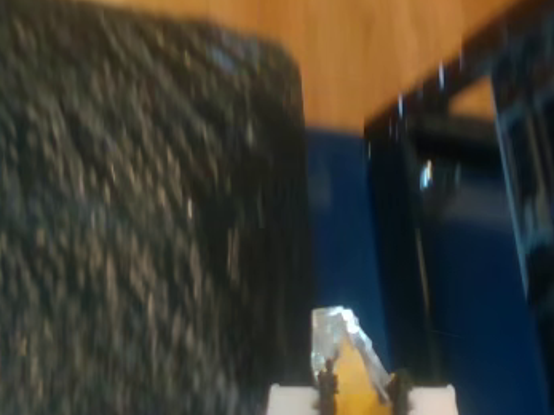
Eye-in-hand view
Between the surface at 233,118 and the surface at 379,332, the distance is 6.7in.
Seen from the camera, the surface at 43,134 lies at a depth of 19.5in.
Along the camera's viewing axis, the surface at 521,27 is 20.0in out.
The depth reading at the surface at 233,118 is 21.9in.
